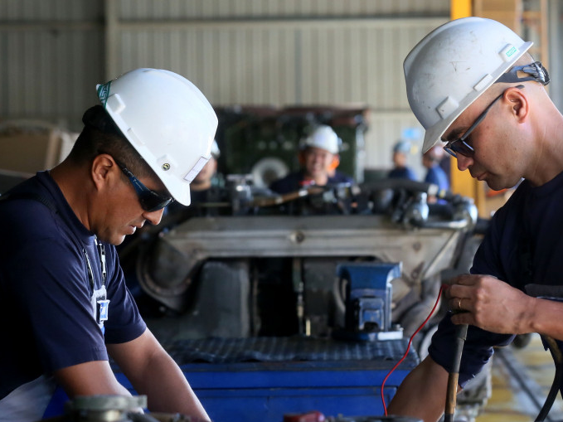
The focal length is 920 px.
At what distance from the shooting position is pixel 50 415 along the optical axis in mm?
1658

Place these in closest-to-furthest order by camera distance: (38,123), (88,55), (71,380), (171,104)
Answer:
(71,380)
(171,104)
(38,123)
(88,55)

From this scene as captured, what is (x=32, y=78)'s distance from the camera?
45.4 feet

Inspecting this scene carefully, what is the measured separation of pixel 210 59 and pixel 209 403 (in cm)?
1133

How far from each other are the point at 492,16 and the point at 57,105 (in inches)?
259

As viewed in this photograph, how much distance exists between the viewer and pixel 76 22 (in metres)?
13.8

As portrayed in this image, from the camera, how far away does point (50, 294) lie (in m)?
1.52

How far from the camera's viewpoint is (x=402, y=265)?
4439 millimetres

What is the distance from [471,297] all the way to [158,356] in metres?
0.72

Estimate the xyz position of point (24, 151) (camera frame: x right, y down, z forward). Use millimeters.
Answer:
(-2254, -526, 7952)

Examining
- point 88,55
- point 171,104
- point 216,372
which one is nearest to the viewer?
point 171,104

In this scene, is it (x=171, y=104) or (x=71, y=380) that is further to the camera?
(x=171, y=104)

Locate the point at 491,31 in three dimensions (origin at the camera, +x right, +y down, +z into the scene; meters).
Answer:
(0.42, -0.36, 1.91)

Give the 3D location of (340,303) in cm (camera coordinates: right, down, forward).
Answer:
(25, 40, 395)

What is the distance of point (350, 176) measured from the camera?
969cm

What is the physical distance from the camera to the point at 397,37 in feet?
46.1

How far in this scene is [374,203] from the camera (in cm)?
456

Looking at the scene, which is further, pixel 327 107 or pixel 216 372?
pixel 327 107

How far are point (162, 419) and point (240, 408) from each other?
164cm

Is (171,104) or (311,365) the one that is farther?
(311,365)

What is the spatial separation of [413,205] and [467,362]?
2373 millimetres

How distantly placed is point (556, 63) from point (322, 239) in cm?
1212

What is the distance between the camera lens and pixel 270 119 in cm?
986
